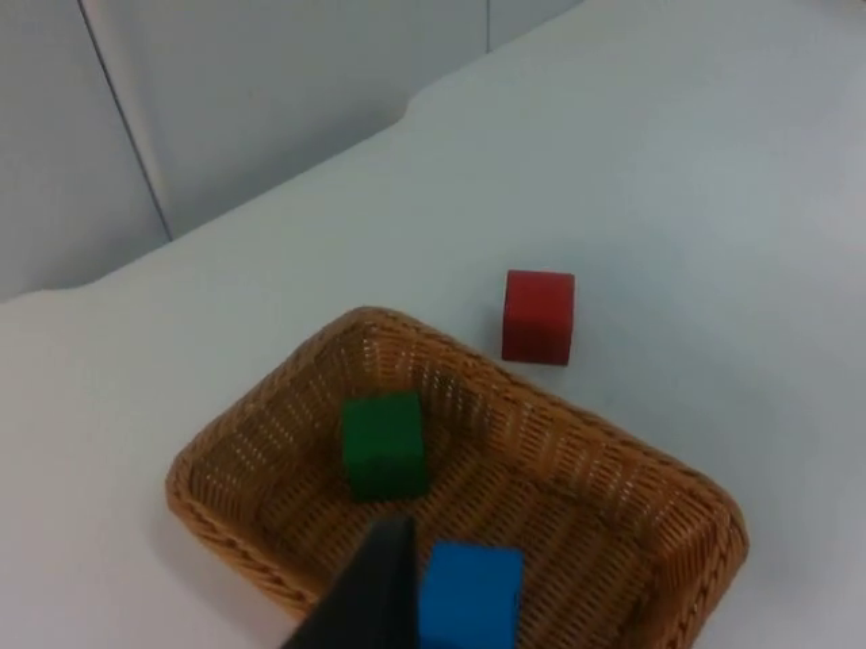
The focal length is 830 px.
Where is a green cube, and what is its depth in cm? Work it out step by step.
Pixel: (383, 442)
Endpoints: (378, 396), (388, 500)
Size in pixels = √((388 − 378)² + (500 − 396)²) = 104 px
Actual size ≈ 6.6 cm
Distance from the camera = focal length × actual size ÷ size in pixels = 830 × 6.6 ÷ 104 = 52.7 cm
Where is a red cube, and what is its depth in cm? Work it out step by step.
Pixel: (539, 298)
Endpoints: (535, 363), (541, 272)
Size in pixels = √((541 − 535)² + (363 − 272)²) = 91 px
Actual size ≈ 6.7 cm
Distance from the camera = focal length × actual size ÷ size in pixels = 830 × 6.7 ÷ 91 = 61.1 cm
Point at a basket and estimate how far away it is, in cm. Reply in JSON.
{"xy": [632, 544], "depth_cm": 50.3}
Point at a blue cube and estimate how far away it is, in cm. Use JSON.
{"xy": [470, 588], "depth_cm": 42.5}
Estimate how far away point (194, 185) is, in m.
0.748
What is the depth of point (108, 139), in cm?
66.6
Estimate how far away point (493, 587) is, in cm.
42.6
